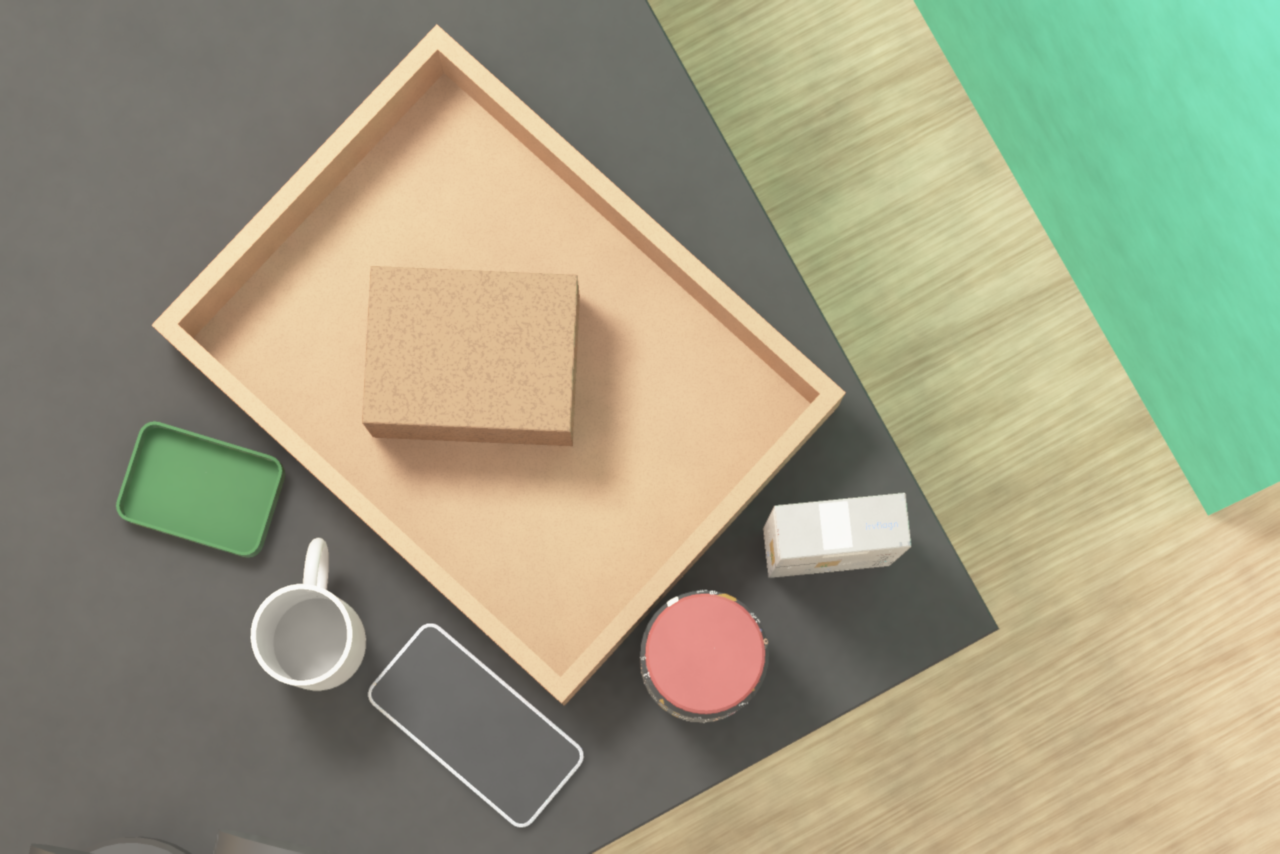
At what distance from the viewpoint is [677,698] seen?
2.02 m

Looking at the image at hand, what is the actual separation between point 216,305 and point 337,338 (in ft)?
0.30

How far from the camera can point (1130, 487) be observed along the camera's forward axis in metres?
2.89

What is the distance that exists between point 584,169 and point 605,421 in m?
0.19

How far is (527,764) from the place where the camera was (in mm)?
2132

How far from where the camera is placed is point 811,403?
2098mm

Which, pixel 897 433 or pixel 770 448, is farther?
pixel 897 433

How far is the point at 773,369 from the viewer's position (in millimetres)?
2171

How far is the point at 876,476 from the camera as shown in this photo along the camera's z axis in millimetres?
2167

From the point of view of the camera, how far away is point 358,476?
7.098ft

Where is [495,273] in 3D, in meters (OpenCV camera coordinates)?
(-0.103, -0.110, 2.091)

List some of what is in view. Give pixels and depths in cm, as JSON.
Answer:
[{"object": "tray", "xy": [200, 489], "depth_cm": 216.2}, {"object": "mug", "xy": [309, 630], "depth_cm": 214.8}]

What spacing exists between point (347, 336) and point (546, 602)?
0.25m

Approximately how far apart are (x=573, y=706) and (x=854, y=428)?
0.958ft

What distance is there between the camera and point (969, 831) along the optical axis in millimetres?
2851

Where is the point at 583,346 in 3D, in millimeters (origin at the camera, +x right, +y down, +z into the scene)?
(-42, -60, 2176)
